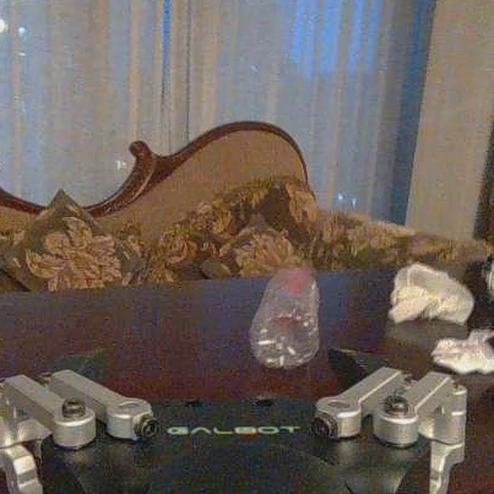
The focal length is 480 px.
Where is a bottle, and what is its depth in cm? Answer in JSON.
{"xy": [285, 326], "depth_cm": 44.3}
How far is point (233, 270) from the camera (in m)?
1.684
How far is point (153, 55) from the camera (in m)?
2.495
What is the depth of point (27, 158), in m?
2.390
